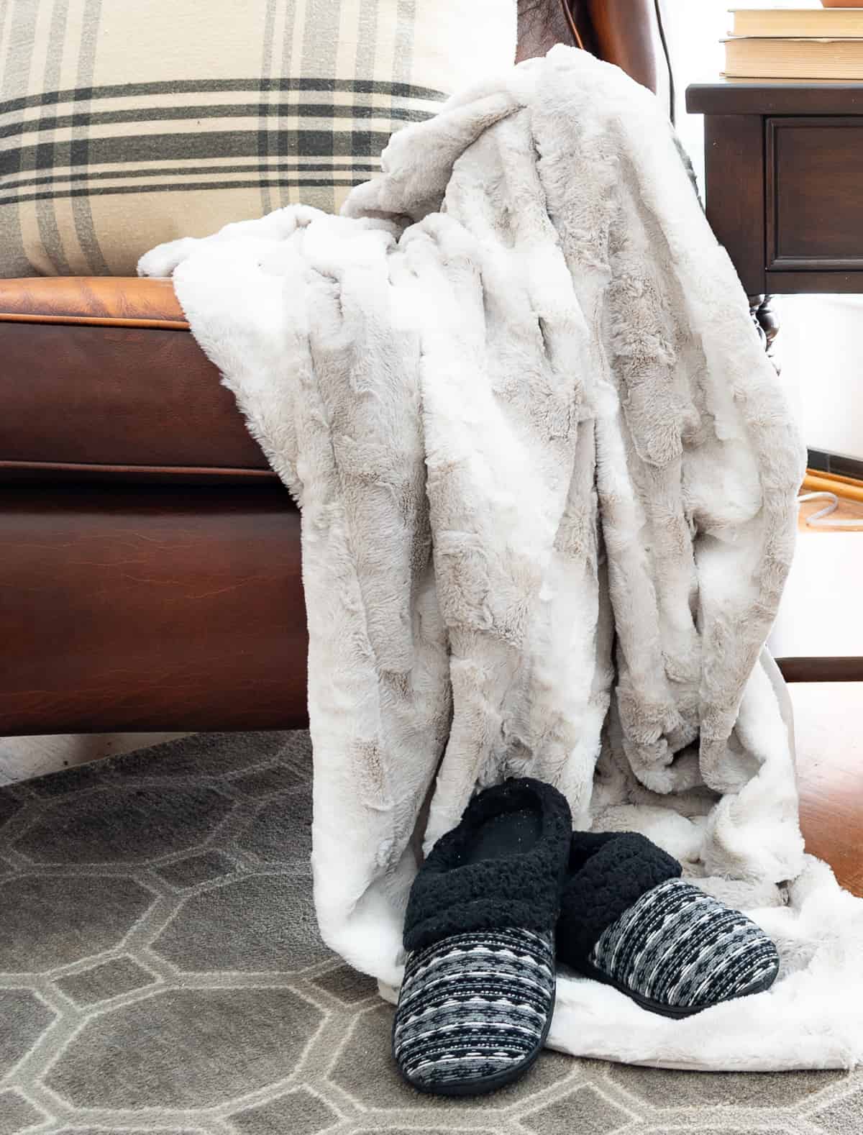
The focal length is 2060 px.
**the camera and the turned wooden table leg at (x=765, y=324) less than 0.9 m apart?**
no

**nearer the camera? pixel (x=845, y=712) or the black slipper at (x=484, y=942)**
black slipper at (x=484, y=942)

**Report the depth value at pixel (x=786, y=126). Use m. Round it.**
1.6

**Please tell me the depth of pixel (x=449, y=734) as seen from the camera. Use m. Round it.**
1.6

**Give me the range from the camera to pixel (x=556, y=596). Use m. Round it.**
1.6

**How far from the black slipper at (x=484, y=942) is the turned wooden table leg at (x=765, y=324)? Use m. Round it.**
0.7

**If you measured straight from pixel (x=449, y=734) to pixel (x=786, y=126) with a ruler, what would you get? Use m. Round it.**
0.5

